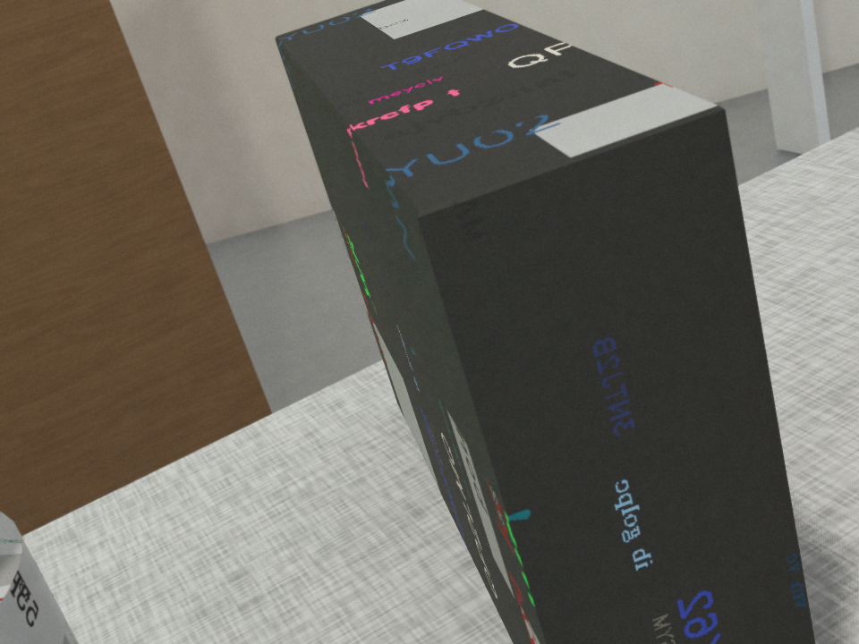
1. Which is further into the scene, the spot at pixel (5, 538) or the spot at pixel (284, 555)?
the spot at pixel (284, 555)
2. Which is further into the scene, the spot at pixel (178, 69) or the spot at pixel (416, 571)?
the spot at pixel (178, 69)
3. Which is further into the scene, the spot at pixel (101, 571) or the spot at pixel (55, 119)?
the spot at pixel (55, 119)
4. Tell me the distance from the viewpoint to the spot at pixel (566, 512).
22 cm
